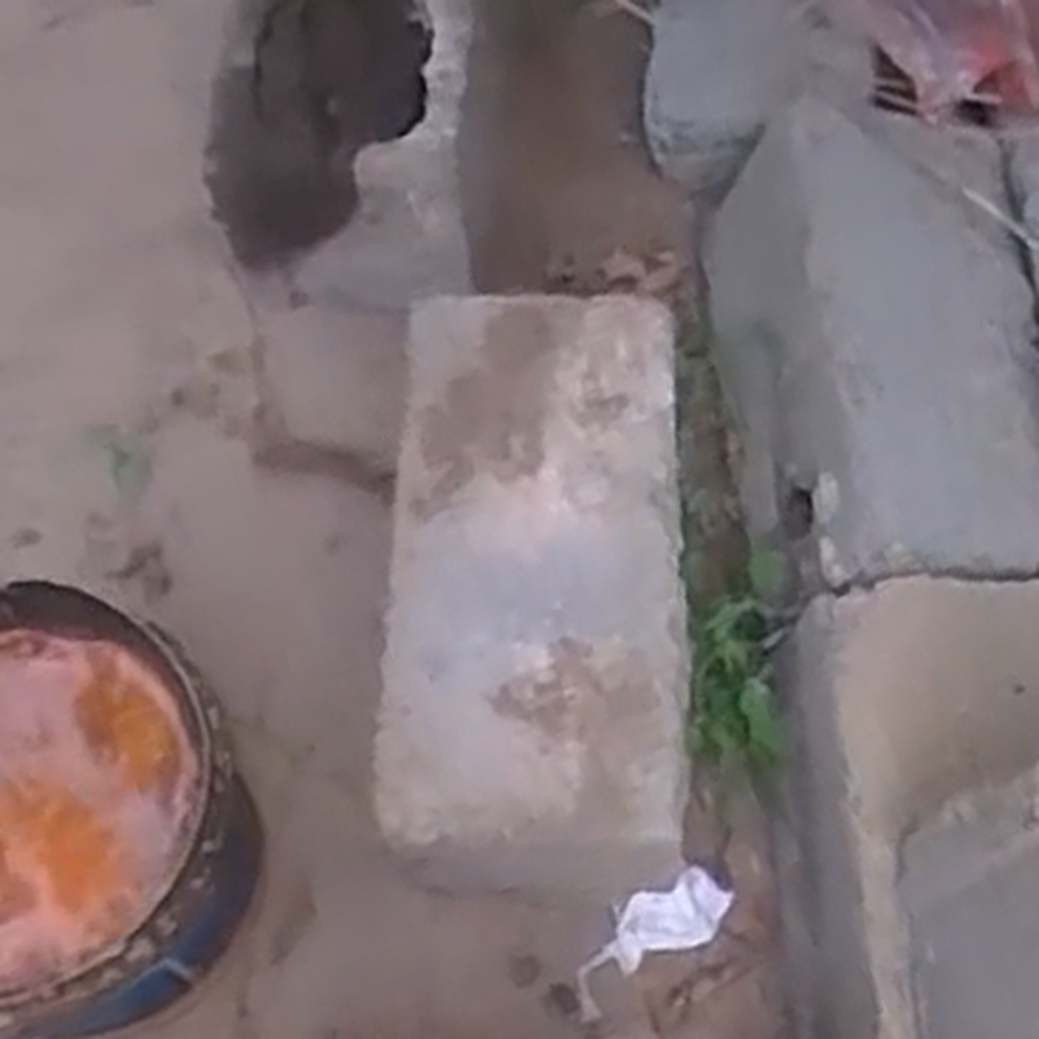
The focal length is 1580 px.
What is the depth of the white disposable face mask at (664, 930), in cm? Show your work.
Edge pixels: (577, 997), (731, 890)
Physical span ≈ 13.2 cm
Apparent span = √((731 − 577)² + (997 − 890)²) = 188 px
Distance = focal length × physical span / apparent span = 1580 × 13.2 / 188 = 110.9 cm
